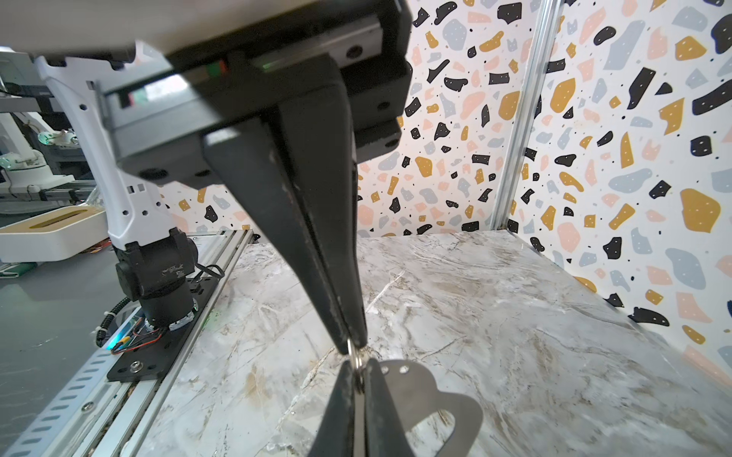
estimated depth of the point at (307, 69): 76 mm
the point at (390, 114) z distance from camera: 116 mm
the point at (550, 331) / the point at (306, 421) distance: 388 mm
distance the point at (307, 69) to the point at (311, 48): 8 mm
